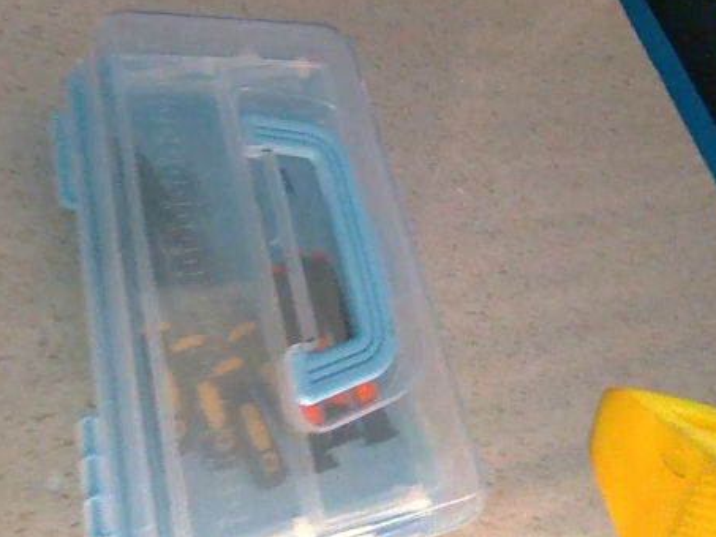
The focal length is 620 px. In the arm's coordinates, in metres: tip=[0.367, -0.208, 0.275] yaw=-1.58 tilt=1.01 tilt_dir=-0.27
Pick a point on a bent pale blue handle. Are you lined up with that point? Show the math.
Bent pale blue handle: at (331, 370)
Spot straight below the gripper: (111, 478)
Error right in the image ~ 0.078 m
Error up in the image ~ 0.042 m
Image right, in the arm's axes = (cos(yaw), sin(yaw)) = (cos(-1.58), sin(-1.58)) = (-0.009, -1.000)
Image up, in the arm's axes = (-sin(yaw), cos(yaw)) = (1.000, -0.009)
Move = error right * image right + error up * image up = 0.078 * (-0.009, -1.000) + 0.042 * (1.000, -0.009) = (0.041, -0.078) m
New position = tip + move = (0.367, -0.208) + (0.041, -0.078) = (0.408, -0.286) m
Distance to move = sqrt(0.041**2 + (-0.078)**2) = 0.088 m
Lined up (within 0.02 m)? 0.088 >= 0.02, so no
